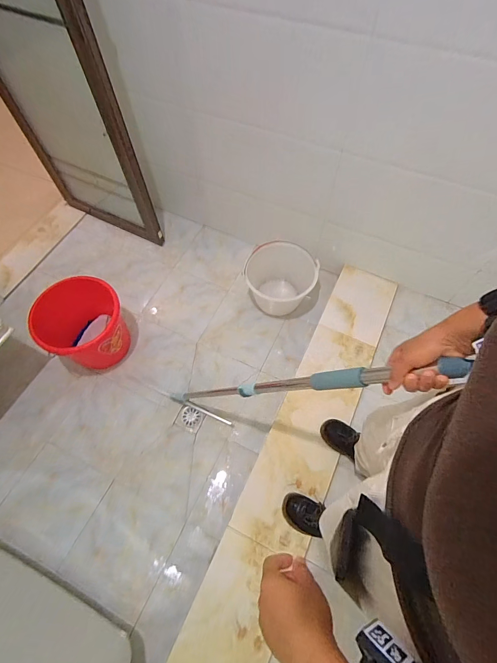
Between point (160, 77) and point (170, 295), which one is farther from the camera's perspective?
point (170, 295)

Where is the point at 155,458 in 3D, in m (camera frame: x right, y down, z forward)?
(-0.337, 0.462, 1.192)

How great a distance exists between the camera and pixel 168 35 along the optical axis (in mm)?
1094

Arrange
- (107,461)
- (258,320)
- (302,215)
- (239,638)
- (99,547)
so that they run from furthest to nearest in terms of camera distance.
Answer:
(258,320), (302,215), (107,461), (99,547), (239,638)

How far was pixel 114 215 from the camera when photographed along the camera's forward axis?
64.56 inches

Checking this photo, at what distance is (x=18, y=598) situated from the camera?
35.58 inches

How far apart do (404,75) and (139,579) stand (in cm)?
163.5

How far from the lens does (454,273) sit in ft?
4.144

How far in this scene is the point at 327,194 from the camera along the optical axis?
4.025 feet

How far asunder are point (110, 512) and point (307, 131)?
1420 millimetres

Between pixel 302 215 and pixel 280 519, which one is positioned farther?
pixel 302 215

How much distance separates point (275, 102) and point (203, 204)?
69.0 centimetres

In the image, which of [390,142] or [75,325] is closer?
[390,142]

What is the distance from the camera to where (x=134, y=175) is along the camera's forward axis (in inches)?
53.21

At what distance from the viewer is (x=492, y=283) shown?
3.906 feet

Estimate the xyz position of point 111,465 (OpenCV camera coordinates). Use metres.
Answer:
(-0.489, 0.476, 1.172)

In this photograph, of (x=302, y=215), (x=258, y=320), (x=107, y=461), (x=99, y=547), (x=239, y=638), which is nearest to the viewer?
(x=239, y=638)

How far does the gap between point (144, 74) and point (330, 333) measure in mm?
1185

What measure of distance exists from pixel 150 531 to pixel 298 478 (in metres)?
0.523

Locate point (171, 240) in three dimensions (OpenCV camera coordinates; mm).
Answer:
(-395, -463, 1678)

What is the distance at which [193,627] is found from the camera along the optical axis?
0.908 metres

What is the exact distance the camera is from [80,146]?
1.366 metres

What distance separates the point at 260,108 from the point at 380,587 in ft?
4.146
